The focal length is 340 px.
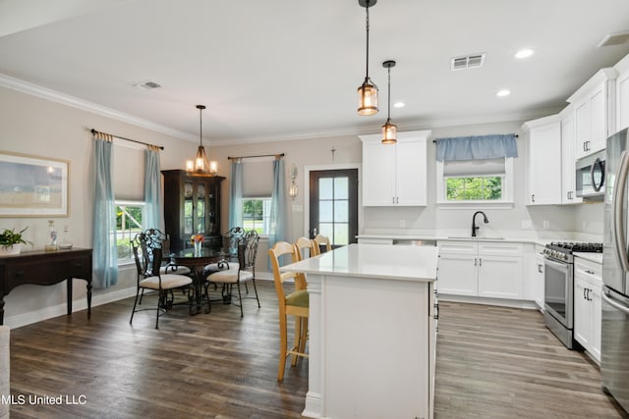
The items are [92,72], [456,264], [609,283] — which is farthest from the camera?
[456,264]

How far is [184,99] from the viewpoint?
438 cm

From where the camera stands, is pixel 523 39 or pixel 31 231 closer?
pixel 523 39

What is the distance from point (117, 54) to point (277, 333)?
314 cm

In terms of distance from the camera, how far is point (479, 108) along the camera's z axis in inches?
186

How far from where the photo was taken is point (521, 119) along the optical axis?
195 inches

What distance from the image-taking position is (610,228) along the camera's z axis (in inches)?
89.0

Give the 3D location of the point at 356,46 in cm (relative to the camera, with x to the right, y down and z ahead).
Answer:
(37, -144, 299)

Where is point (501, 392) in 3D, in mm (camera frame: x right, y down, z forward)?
(1340, 1315, 2418)

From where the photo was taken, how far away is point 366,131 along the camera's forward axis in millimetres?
5793

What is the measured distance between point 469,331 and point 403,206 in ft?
7.62

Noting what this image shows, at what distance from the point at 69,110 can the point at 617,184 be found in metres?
5.66

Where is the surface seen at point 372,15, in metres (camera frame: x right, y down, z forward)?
(0.43, -1.44, 2.51)

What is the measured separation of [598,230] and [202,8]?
4.80 metres

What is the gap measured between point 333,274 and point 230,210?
4.78m

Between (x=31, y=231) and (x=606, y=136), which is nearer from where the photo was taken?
(x=606, y=136)

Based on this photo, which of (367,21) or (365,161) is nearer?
(367,21)

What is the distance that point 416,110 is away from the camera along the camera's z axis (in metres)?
4.84

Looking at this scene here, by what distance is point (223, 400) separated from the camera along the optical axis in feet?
7.56

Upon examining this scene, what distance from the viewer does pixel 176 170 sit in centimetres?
562

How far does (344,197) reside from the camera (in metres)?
5.95

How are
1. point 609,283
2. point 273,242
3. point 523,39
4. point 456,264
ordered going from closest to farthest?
point 609,283 < point 523,39 < point 456,264 < point 273,242

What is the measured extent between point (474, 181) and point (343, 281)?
157 inches
